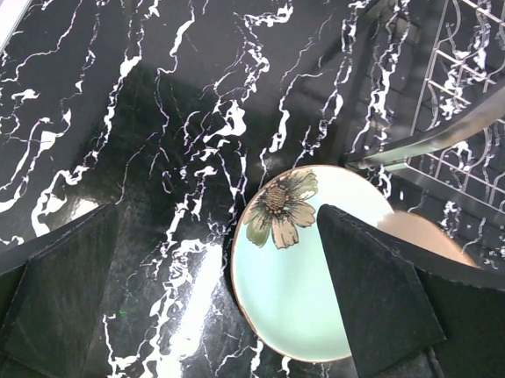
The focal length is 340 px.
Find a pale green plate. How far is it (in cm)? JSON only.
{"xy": [283, 288], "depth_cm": 34.8}
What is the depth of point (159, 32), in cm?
36.7
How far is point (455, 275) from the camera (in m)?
0.073
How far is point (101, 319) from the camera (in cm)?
31.6
